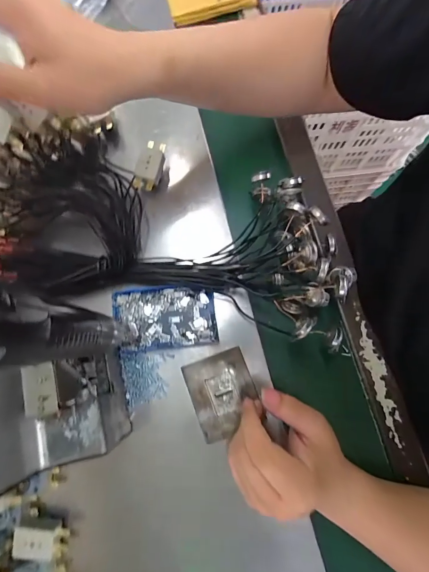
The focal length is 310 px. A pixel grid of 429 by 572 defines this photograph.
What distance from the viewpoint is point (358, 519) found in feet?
0.882

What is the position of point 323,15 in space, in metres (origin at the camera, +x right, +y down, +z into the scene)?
(0.108, -0.268, 0.304)

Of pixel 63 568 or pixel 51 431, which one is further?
pixel 63 568

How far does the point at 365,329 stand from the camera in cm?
36.5

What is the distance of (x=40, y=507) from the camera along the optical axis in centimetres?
31.6

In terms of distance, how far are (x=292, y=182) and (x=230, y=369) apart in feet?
0.732

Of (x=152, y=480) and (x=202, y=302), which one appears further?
(x=152, y=480)

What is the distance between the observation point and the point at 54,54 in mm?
214

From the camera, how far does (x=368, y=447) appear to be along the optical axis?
390 mm

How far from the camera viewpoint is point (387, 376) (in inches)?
13.91

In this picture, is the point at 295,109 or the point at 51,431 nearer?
the point at 51,431

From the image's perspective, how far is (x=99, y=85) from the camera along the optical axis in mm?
240

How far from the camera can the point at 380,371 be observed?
35.5 cm

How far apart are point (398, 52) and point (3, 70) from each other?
0.300 meters

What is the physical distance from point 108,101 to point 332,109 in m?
0.260

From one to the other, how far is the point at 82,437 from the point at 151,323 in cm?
13.0

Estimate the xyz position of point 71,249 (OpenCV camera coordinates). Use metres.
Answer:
(-0.160, -0.040, 0.343)

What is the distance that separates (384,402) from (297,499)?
187 millimetres

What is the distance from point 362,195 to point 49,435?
116.3 centimetres

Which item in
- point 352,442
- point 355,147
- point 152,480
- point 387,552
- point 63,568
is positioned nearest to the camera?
point 387,552

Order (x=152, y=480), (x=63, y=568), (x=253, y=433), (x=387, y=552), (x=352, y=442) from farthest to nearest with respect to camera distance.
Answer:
(x=152, y=480)
(x=352, y=442)
(x=63, y=568)
(x=387, y=552)
(x=253, y=433)

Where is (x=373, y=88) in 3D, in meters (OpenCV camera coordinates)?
(0.152, -0.189, 0.293)

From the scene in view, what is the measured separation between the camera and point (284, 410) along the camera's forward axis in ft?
0.818
